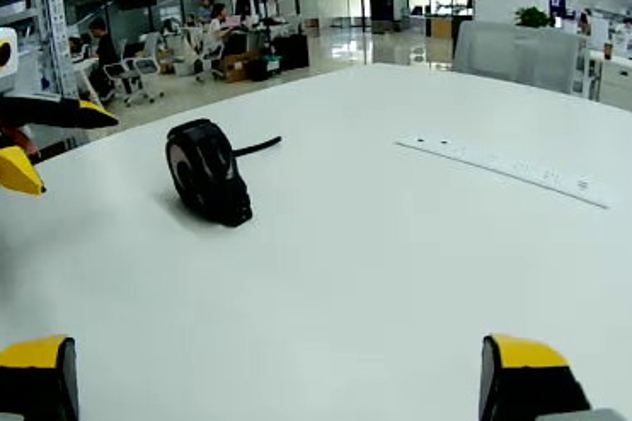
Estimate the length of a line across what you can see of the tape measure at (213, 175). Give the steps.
Physical size ≈ 8.0 cm
Opposite edges: (203, 216), (224, 134)
Apparent size = √((224 − 203)² + (216 − 134)²) = 85 px
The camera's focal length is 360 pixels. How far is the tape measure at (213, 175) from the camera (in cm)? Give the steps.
Distance from the camera = focal length × physical size / apparent size = 360 × 8.0 / 85 = 33.9 cm
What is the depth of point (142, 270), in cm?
27.4
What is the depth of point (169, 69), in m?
5.353
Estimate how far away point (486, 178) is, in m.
0.364
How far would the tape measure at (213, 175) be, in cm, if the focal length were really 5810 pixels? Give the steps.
Distance from the camera = focal length × physical size / apparent size = 5810 × 8.0 / 85 = 546.8 cm
